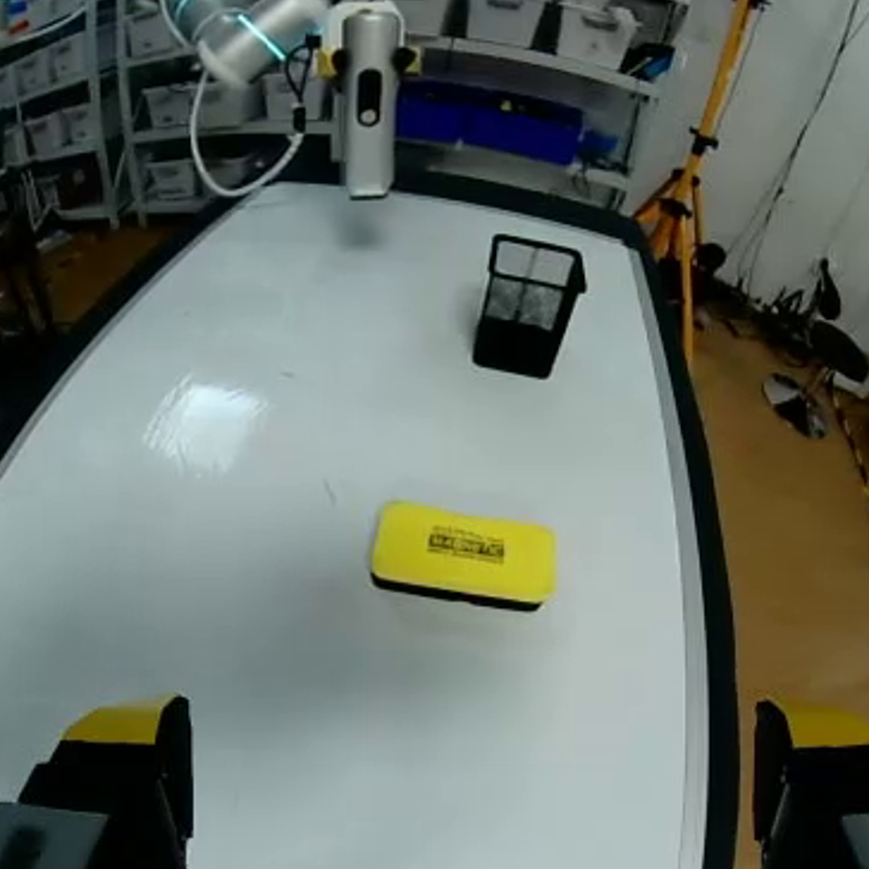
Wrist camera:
Q1. Based on this photo, what's the distance between the whiteboard at (249, 504) and the eraser at (461, 557)? Use mm.
A1. 152mm.

Q2. Width across the eraser at (461, 557), please. Use mm.
A2. 52mm.

Q3. Measure longest side of the eraser at (461, 557). Use mm.
A3. 111mm.

